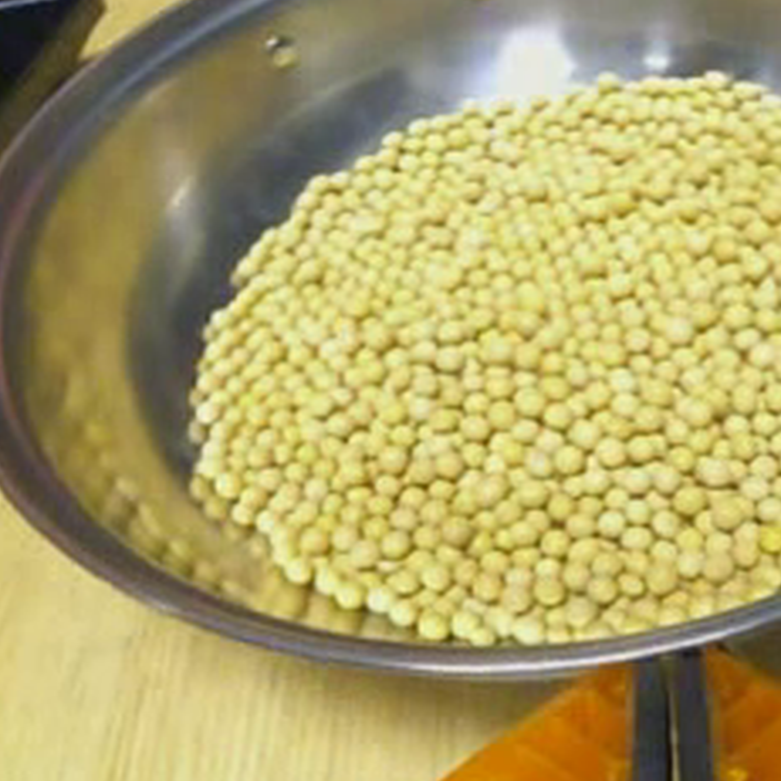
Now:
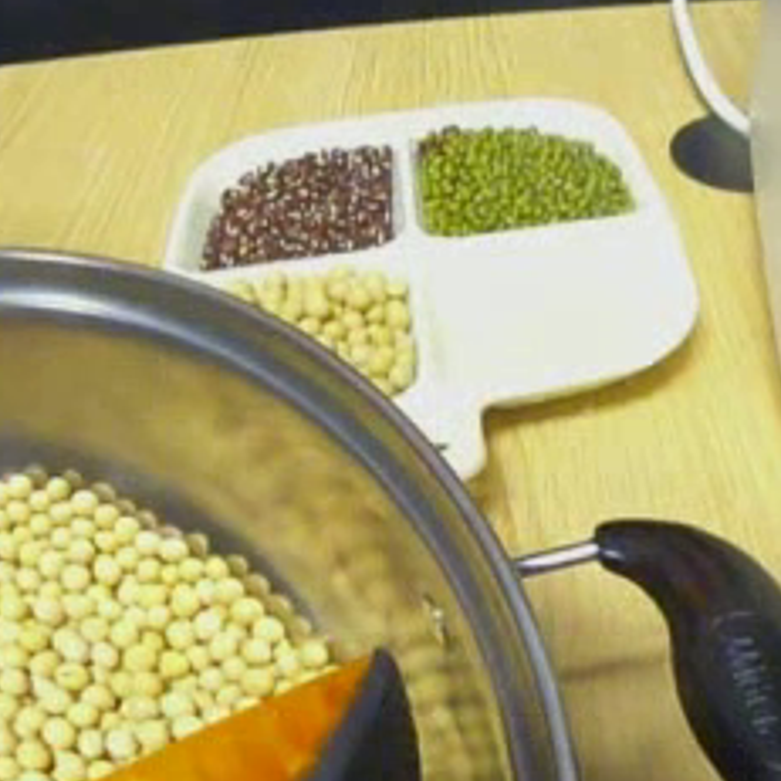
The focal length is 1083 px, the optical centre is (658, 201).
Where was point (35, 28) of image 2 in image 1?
out of view
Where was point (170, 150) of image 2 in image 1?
out of view
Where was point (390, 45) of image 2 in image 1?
out of view
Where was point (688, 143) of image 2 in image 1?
out of view
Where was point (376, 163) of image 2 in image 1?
out of view
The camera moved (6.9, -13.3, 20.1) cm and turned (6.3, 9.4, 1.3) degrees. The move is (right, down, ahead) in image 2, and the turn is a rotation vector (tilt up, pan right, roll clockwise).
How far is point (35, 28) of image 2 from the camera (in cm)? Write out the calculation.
In image 1: out of view, so can't triangulate
Depth ≈ 52.8 cm
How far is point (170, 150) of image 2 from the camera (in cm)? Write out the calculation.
In image 1: out of view, so can't triangulate
Depth ≈ 39.9 cm
